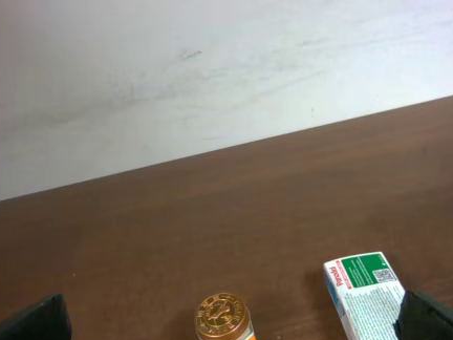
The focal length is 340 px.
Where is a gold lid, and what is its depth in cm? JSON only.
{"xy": [222, 314], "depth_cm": 24.1}
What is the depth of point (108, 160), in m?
0.642
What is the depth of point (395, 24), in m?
0.549
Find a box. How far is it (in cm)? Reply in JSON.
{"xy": [365, 288], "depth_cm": 26.3}
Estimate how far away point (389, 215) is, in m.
0.374
